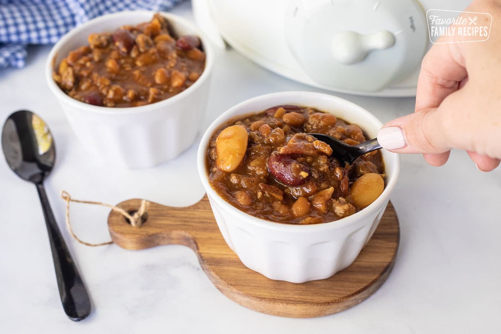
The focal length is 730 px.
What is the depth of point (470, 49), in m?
0.319
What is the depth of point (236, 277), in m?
0.392
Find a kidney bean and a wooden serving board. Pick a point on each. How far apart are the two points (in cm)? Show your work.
Kidney bean: pixel (287, 169), depth ≈ 36.4 cm
Wooden serving board: pixel (252, 281), depth ≈ 39.0 cm
Gap across the image ≈ 6.2 cm
Depth gap = 39.0 − 36.4 = 2.6 cm
Straight-line distance = √(gap across the image² + depth gap²) = √(6.2² + 2.6²) = 6.7 cm
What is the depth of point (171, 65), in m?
0.466
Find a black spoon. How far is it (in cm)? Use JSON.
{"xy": [347, 148], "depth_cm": 38.5}
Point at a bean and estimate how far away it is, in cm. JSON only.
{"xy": [231, 148], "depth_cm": 37.7}
